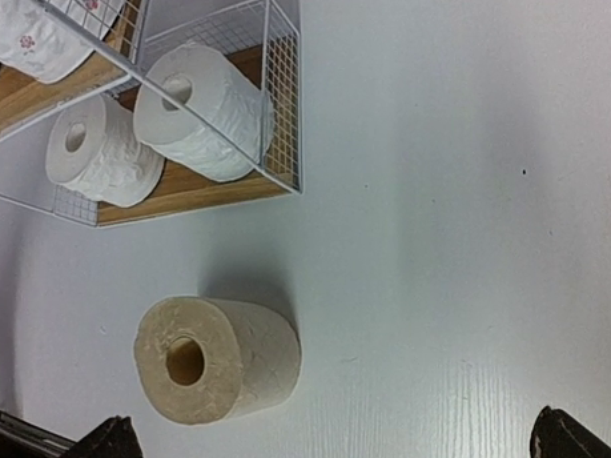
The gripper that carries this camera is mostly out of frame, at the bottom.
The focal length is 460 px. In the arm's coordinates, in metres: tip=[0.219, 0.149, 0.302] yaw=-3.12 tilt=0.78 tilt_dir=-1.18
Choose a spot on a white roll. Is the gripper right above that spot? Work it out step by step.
White roll: at (192, 72)
Going straight down, the gripper lands at: (456, 358)
Error right in the picture ~ -0.205 m
Error up in the picture ~ 0.260 m
Picture right, in the arm's axes = (cos(yaw), sin(yaw)) = (cos(-3.12), sin(-3.12)) = (-1.000, -0.022)
Picture up, in the arm's axes = (-sin(yaw), cos(yaw)) = (0.022, -1.000)
Move = error right * picture right + error up * picture up = -0.205 * (-1.000, -0.022) + 0.260 * (0.022, -1.000) = (0.211, -0.255) m
Target = tip + move = (0.219, 0.149) + (0.211, -0.255) = (0.430, -0.106) m
Distance to move = sqrt(0.211**2 + (-0.255)**2) = 0.331 m
Lined up (within 0.02 m)? 0.331 >= 0.02, so no
